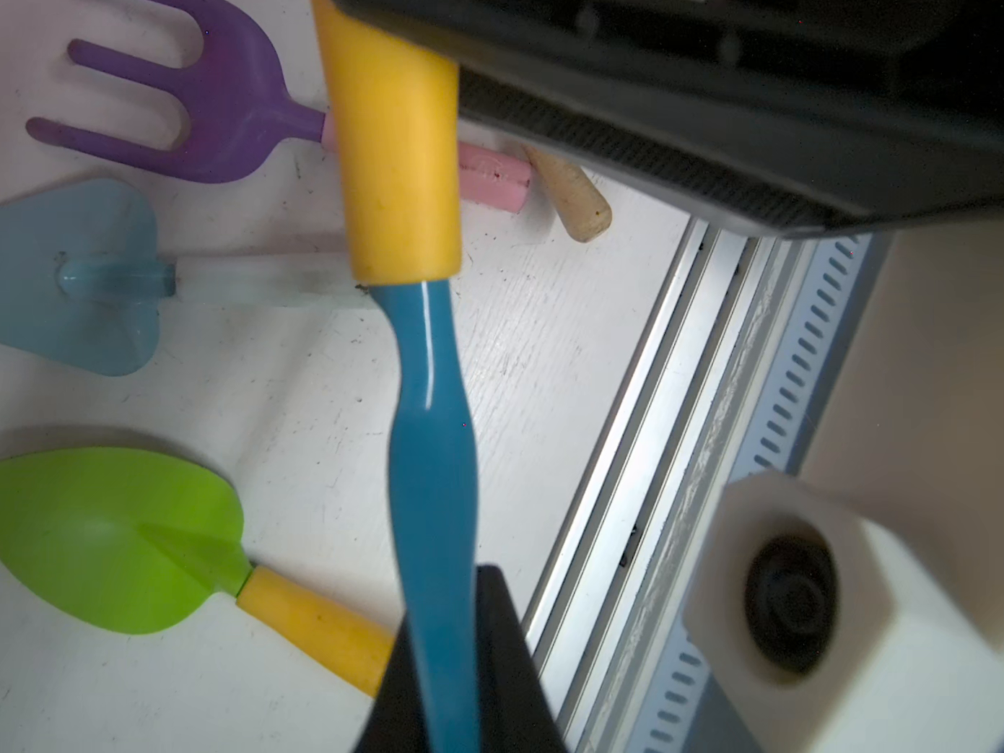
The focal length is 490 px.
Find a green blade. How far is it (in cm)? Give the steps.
Position in the image: (113, 526)
Edge pixels: (95, 447), (119, 632)
Size in the image = √((119 - 95)² + (632 - 447)²) = 187 px
True size ≈ 7.9 cm
Distance from the camera = focal length · true size / size in the image = 490 · 7.9 / 187 = 20.7 cm
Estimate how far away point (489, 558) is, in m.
0.260
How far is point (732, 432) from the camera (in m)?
0.300
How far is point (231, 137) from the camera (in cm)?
20.8
